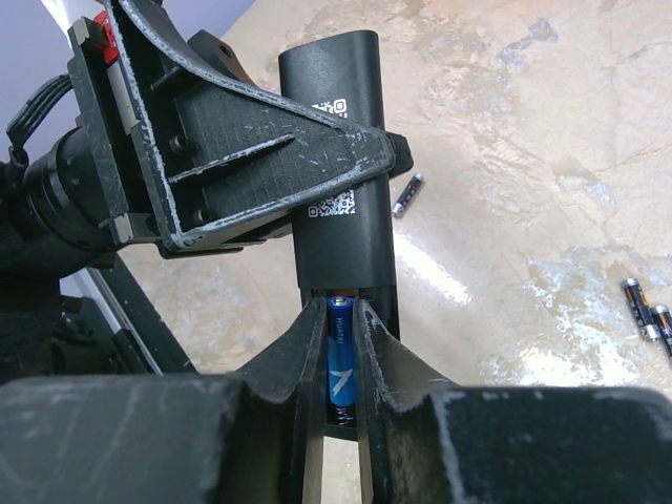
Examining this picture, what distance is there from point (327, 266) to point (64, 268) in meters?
0.152

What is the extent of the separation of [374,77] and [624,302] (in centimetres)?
25.5

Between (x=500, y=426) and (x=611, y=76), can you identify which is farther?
(x=611, y=76)

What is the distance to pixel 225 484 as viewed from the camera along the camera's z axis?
0.123 ft

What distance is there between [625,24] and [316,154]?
374 mm

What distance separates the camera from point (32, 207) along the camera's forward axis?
184 millimetres

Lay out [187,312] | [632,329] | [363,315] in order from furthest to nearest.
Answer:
[187,312] > [632,329] > [363,315]

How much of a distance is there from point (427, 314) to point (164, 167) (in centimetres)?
24.1

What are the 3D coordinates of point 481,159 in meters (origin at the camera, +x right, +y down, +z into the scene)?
(0.120, -0.087, 0.360)

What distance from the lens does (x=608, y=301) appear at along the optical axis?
29.2 centimetres

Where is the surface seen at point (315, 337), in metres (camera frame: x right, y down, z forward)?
(-0.007, 0.020, 0.105)

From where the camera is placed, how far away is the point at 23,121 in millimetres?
159

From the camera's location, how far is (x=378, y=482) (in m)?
0.070

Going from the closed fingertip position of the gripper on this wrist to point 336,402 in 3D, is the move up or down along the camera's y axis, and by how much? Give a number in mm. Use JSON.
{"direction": "down", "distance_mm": 33}

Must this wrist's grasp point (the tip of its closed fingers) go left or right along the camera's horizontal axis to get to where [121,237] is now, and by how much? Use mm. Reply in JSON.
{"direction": "left", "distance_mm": 75}

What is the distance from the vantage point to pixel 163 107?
6.06 inches

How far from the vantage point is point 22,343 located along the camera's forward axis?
0.237 meters

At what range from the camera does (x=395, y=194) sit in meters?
0.378

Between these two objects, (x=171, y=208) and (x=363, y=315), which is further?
(x=171, y=208)

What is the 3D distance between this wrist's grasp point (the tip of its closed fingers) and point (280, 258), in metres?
0.254

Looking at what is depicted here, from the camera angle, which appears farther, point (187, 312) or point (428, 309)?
point (187, 312)

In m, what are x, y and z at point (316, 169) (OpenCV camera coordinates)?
(-0.009, -0.030, 0.140)

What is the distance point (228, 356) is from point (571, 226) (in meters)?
0.312

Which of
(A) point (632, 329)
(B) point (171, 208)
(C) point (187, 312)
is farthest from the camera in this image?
(C) point (187, 312)

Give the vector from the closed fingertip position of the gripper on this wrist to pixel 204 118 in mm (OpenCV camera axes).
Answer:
(-51, -71, 6)

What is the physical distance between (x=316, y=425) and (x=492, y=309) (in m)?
0.250

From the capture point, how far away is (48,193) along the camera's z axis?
0.179 meters
